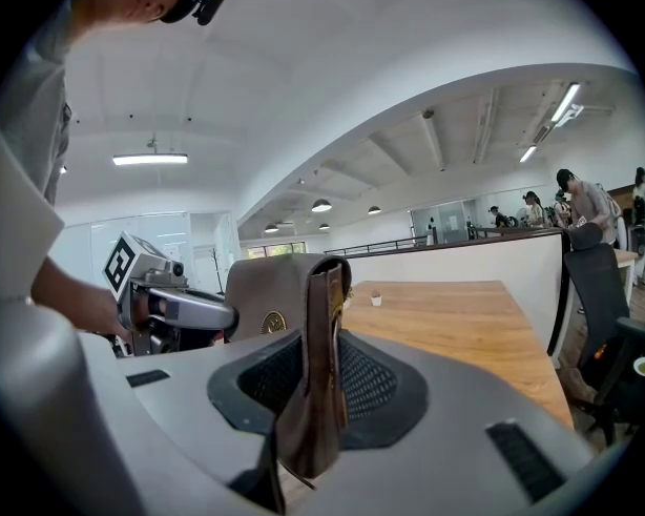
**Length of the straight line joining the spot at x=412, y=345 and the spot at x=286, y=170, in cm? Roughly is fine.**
Roughly 232 cm in a straight line.

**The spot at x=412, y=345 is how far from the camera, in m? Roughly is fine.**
About 0.44 m.

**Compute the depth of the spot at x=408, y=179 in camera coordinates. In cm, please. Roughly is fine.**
It's 515 cm away.

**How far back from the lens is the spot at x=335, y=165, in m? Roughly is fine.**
4.26 m.

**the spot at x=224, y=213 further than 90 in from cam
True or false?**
True

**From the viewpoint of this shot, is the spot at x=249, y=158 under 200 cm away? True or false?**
False

